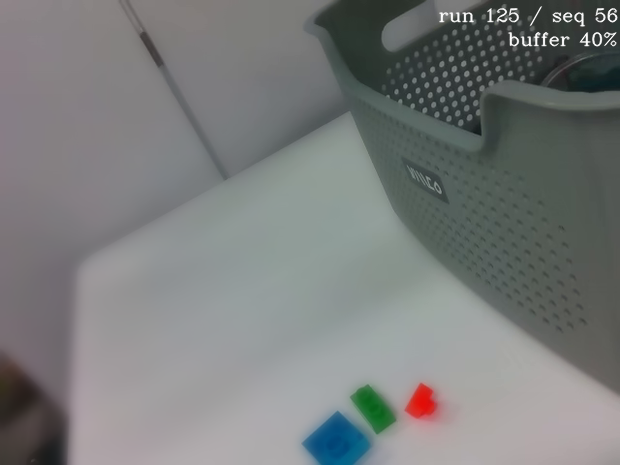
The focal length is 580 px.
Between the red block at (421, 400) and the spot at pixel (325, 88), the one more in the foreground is the red block at (421, 400).
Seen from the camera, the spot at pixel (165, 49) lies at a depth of 696 mm.
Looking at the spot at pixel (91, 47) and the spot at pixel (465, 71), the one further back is the spot at pixel (91, 47).
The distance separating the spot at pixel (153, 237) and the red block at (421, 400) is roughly 479 mm.
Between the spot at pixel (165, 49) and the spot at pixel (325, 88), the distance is 212 mm.
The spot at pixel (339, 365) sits 434 mm from the camera.
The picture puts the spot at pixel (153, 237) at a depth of 747 mm.
